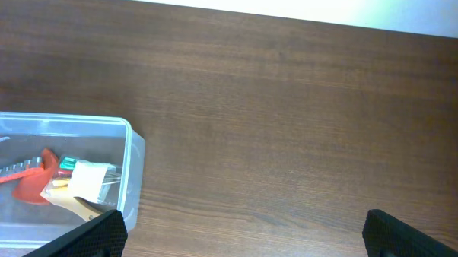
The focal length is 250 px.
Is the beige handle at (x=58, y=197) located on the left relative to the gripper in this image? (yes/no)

Yes

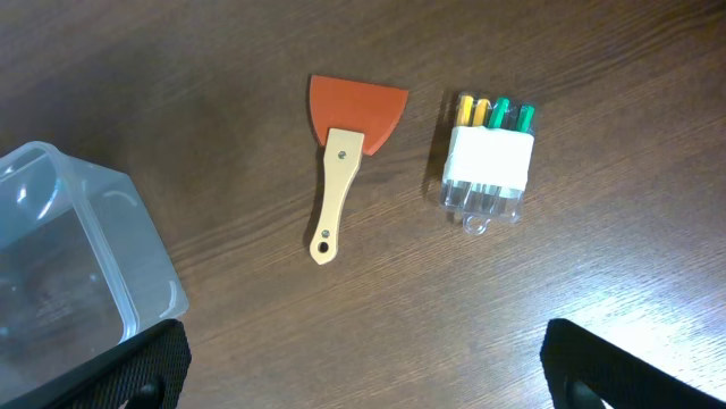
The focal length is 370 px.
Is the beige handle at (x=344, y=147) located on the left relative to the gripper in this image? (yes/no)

Yes

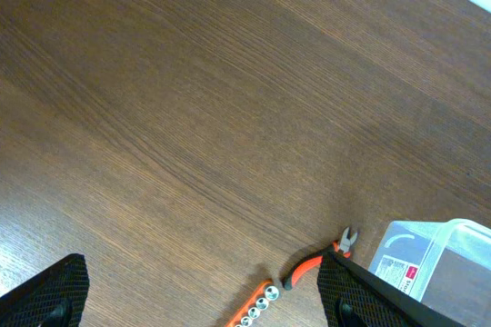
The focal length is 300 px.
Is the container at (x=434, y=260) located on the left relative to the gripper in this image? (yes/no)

No

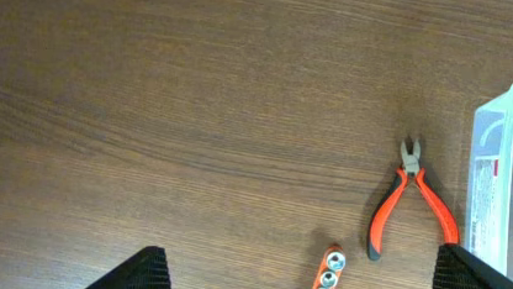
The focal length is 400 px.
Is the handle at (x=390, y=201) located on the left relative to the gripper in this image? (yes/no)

No

